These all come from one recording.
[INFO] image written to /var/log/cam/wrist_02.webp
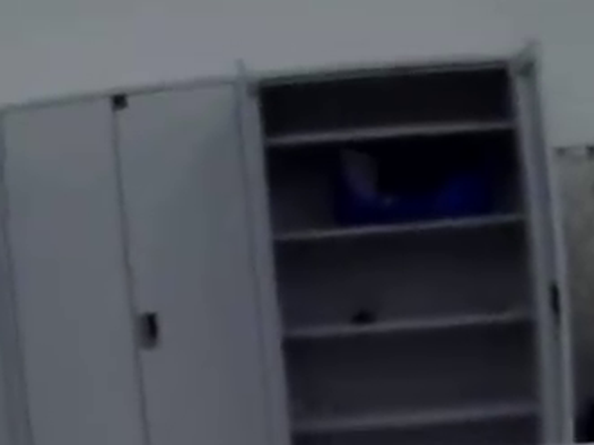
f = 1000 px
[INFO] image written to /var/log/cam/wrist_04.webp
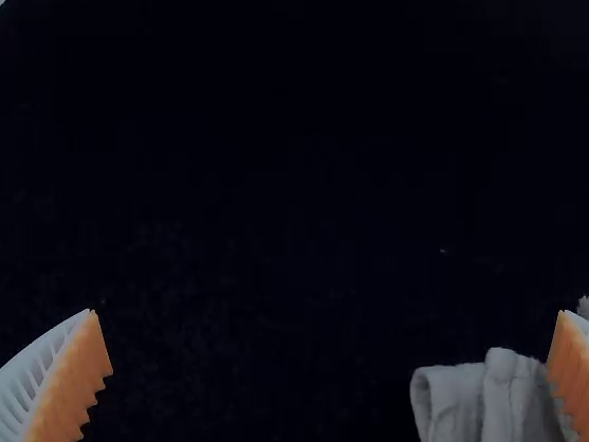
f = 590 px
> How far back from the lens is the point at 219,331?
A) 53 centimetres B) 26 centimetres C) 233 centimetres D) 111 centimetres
B) 26 centimetres
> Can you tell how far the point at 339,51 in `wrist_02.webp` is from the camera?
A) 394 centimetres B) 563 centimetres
A) 394 centimetres
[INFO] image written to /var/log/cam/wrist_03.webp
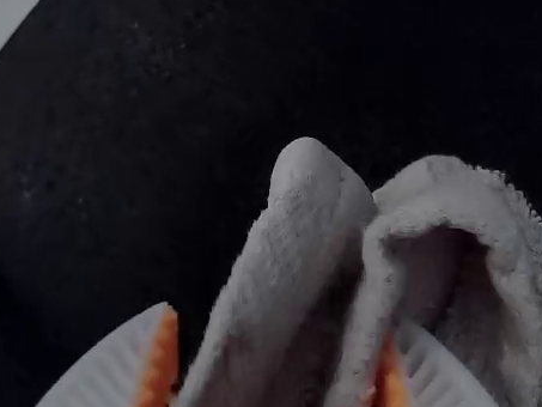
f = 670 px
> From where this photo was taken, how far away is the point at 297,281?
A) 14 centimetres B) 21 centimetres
A) 14 centimetres
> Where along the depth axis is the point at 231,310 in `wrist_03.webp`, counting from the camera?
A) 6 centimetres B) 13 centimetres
B) 13 centimetres
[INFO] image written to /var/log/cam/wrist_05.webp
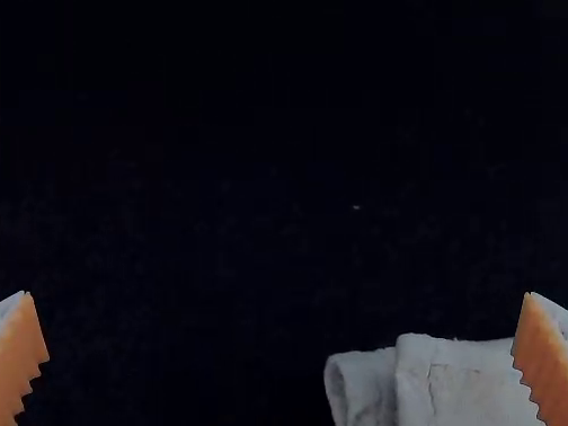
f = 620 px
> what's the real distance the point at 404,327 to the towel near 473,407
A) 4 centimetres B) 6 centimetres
B) 6 centimetres
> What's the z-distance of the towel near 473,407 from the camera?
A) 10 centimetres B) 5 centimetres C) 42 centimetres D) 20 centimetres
D) 20 centimetres
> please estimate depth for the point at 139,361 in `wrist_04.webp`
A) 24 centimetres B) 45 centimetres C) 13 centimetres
A) 24 centimetres
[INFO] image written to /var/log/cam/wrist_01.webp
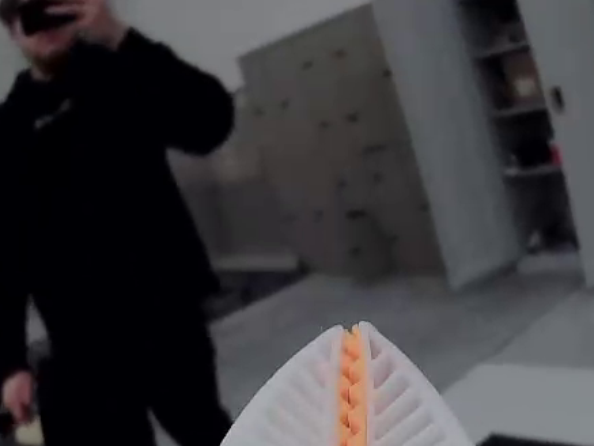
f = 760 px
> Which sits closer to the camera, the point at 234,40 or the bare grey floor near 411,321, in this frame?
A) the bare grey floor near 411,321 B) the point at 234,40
A) the bare grey floor near 411,321
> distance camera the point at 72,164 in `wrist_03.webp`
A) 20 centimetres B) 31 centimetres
B) 31 centimetres
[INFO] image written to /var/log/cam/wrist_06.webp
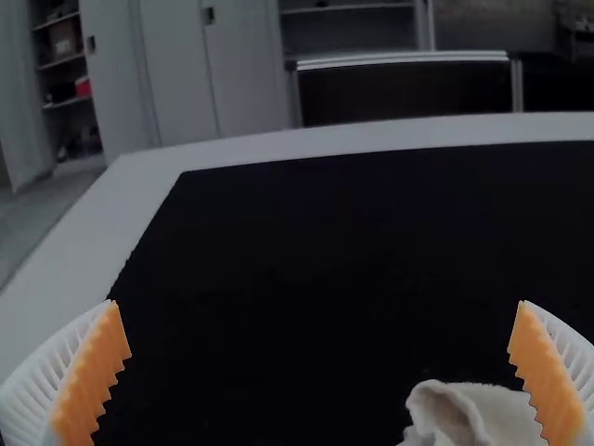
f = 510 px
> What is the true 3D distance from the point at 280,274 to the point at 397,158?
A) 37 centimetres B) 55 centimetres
A) 37 centimetres
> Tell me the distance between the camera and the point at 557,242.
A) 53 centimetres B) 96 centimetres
A) 53 centimetres
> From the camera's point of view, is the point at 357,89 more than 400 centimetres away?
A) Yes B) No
B) No
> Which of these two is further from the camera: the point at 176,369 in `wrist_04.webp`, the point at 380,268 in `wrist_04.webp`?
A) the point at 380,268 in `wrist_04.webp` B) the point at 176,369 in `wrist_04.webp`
A) the point at 380,268 in `wrist_04.webp`
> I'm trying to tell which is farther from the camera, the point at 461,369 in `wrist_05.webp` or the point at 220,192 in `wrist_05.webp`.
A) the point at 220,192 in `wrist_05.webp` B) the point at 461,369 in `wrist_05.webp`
A) the point at 220,192 in `wrist_05.webp`
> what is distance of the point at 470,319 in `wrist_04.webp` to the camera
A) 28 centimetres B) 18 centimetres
A) 28 centimetres
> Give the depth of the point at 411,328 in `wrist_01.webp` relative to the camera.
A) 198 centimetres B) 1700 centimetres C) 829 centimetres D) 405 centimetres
D) 405 centimetres
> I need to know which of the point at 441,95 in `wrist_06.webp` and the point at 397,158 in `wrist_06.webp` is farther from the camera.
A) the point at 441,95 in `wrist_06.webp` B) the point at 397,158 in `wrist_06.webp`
A) the point at 441,95 in `wrist_06.webp`
